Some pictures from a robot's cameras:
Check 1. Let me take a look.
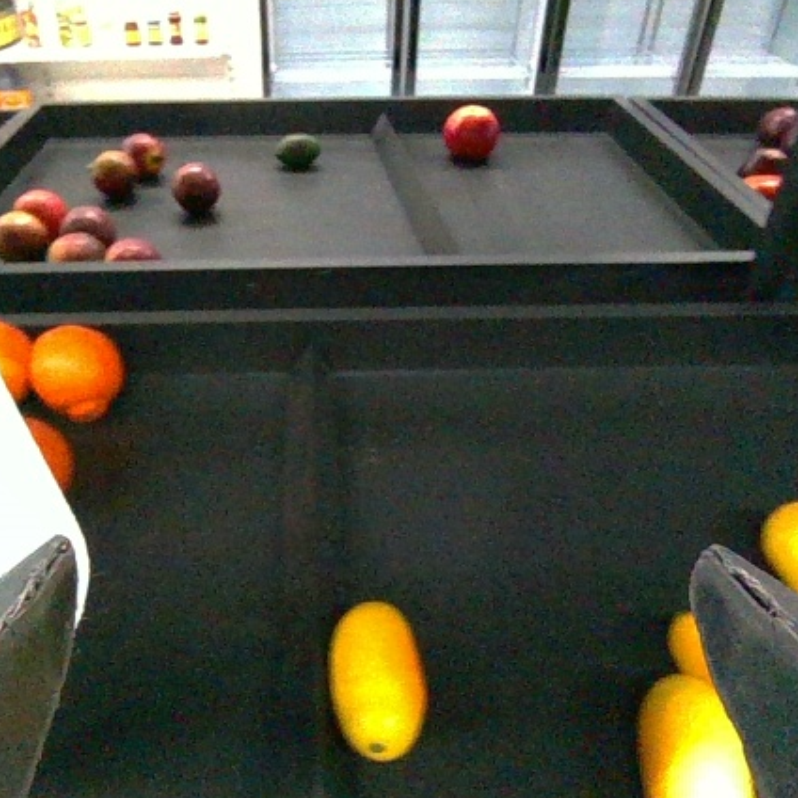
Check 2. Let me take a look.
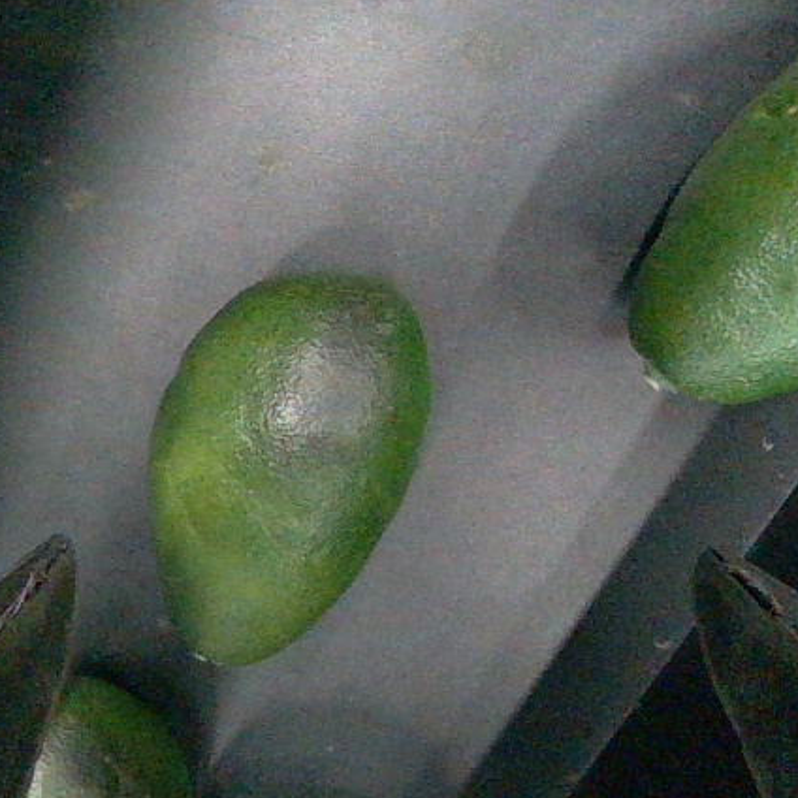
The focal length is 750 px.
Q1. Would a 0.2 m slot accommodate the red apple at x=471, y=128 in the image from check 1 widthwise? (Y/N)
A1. Y

